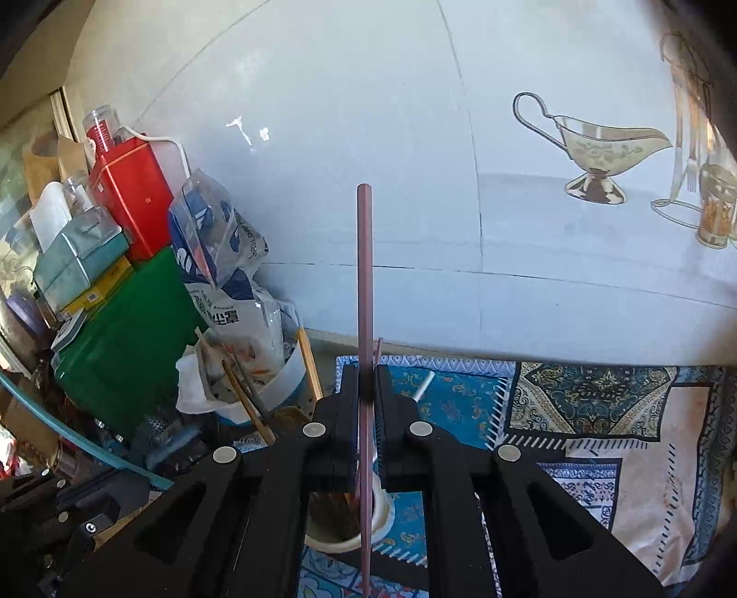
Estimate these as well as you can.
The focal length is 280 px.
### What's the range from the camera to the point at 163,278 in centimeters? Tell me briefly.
The camera is 34.6 cm from the point at 163,278.

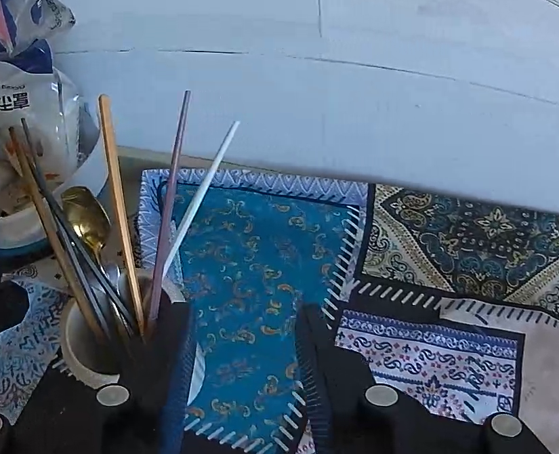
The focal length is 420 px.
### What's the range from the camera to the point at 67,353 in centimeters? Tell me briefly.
The camera is 24.2 cm from the point at 67,353.

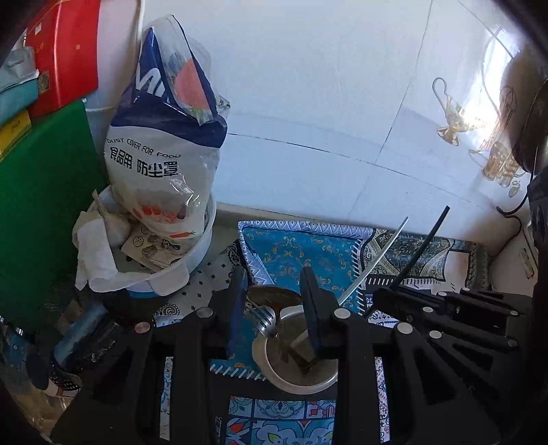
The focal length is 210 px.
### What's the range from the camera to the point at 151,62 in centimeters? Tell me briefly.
The camera is 9.7 cm from the point at 151,62.

